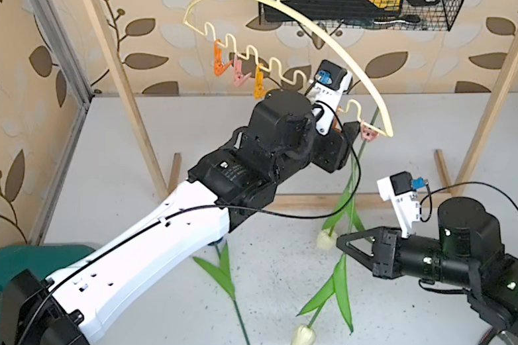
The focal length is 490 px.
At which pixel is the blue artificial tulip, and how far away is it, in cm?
(221, 270), 92.5 cm
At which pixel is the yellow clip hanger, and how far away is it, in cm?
(224, 48), 79.6 cm
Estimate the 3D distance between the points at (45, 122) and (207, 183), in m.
0.702
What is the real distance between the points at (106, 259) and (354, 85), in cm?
89.5
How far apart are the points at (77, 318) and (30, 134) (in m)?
0.726
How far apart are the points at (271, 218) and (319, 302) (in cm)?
27.0
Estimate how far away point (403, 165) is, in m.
1.099
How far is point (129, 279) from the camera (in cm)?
45.2
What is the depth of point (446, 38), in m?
1.133
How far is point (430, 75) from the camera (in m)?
1.218
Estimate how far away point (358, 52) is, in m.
1.146
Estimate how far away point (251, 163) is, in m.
0.575
